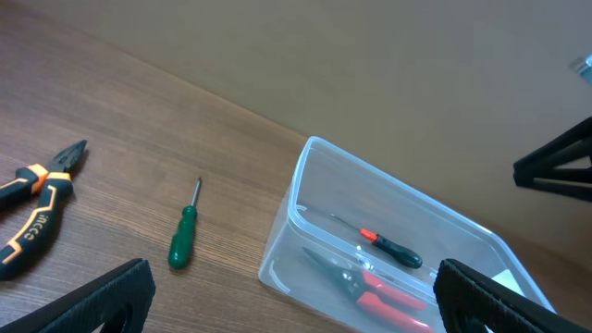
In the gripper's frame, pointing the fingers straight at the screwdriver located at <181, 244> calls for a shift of 104 millimeters to the left and 109 millimeters down.
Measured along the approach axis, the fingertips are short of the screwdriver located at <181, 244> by 141 millimeters.
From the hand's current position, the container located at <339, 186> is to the right.
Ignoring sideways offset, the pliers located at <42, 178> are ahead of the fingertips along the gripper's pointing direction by 155 millimeters.
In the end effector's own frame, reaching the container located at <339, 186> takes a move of 58 millimeters to the right, 134 millimeters down and 291 millimeters forward.
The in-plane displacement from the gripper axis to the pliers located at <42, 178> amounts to 220 millimeters to the left and 50 millimeters down.
